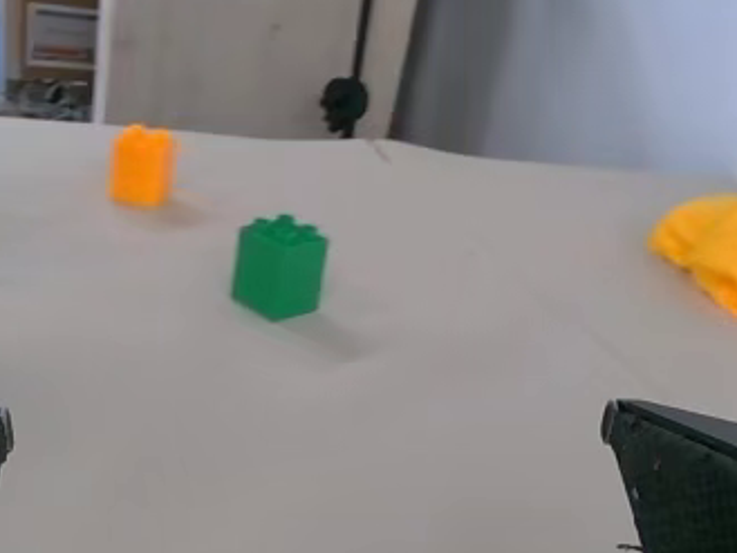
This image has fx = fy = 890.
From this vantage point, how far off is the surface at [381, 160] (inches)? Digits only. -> 29.7
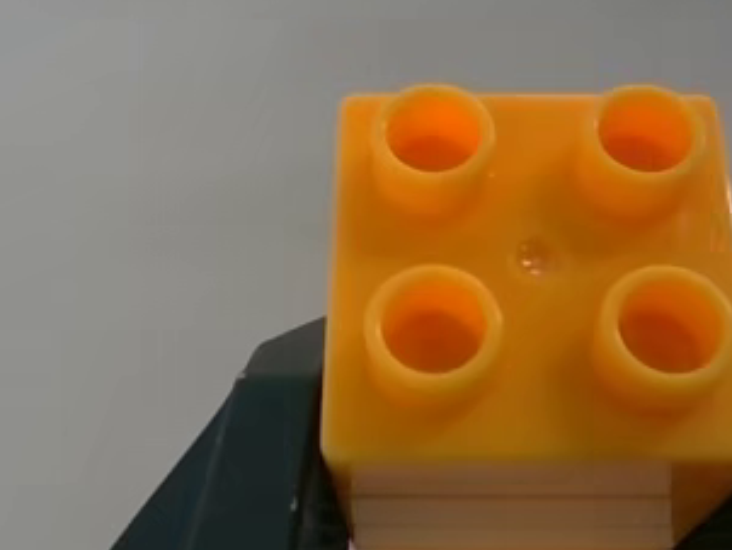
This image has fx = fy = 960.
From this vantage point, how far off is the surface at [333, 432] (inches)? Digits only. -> 2.8
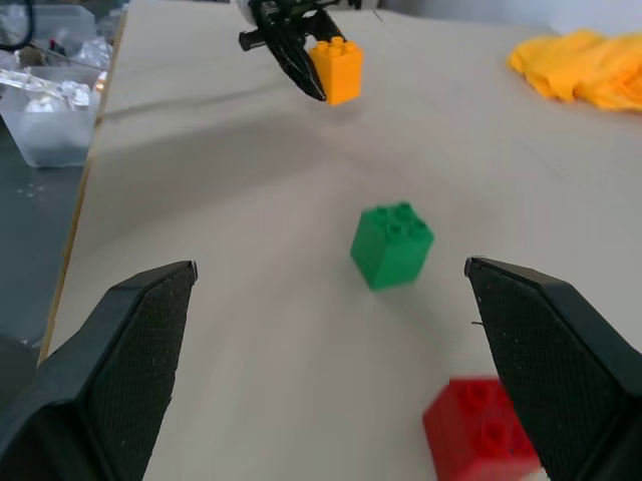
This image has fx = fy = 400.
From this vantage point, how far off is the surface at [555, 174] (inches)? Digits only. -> 14.6
